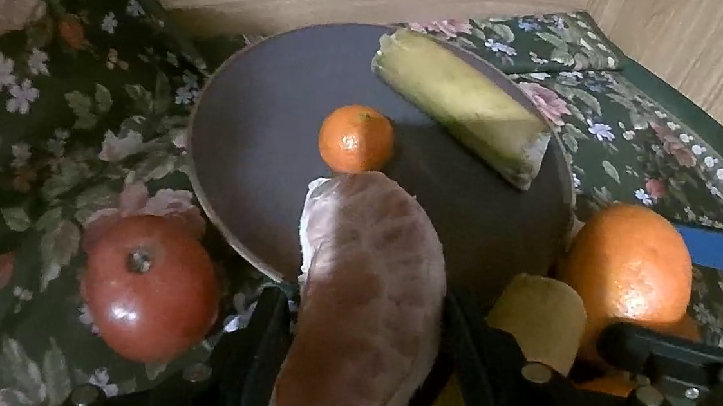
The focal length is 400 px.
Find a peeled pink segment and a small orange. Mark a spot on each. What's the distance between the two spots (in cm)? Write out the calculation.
Peeled pink segment: pixel (366, 345), depth ≈ 10.4 cm
Small orange: pixel (355, 139), depth ≈ 16.5 cm
Offset in the image plane ≈ 6.5 cm
Depth offset = 16.5 − 10.4 = 6.1 cm
Total distance = √(offset in the image plane² + depth offset²) = √(6.5² + 6.1²) = 8.9 cm
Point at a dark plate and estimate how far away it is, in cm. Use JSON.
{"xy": [258, 116], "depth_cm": 18.8}
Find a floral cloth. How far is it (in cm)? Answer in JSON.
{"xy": [51, 53], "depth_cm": 12.6}
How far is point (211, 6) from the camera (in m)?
0.23
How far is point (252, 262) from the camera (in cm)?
12.9
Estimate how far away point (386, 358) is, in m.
0.10
